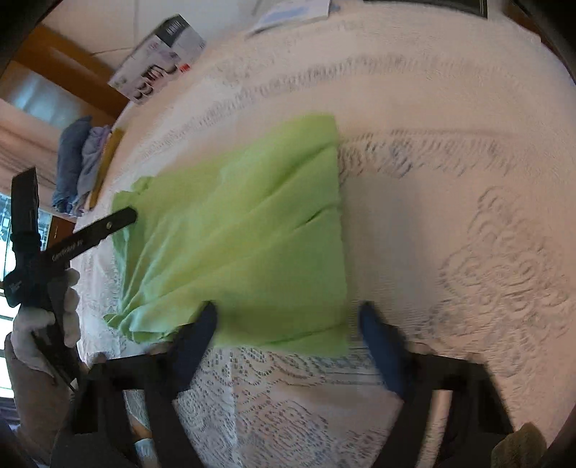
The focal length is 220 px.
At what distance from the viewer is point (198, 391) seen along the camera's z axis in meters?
0.164

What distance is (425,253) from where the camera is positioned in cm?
11.6

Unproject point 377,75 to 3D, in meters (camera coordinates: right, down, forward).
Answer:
(0.088, -0.163, 0.154)

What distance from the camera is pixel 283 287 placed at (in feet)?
0.439

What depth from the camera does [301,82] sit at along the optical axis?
0.188 metres

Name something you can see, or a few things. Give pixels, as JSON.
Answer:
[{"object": "lace tablecloth", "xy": [450, 151]}]

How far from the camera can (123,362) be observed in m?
0.060

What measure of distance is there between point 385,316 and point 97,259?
45.8 cm

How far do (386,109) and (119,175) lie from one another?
1.494ft

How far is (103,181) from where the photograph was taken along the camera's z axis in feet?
1.262

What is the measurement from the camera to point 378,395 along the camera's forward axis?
0.358ft

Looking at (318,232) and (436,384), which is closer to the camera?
(436,384)

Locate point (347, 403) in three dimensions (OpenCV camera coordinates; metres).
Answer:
(0.041, 0.104, 0.115)

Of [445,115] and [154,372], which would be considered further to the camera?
[445,115]

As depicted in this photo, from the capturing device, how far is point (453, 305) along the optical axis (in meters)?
0.102

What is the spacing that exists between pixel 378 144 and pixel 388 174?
0.026 metres

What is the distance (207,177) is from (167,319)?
13.1 centimetres
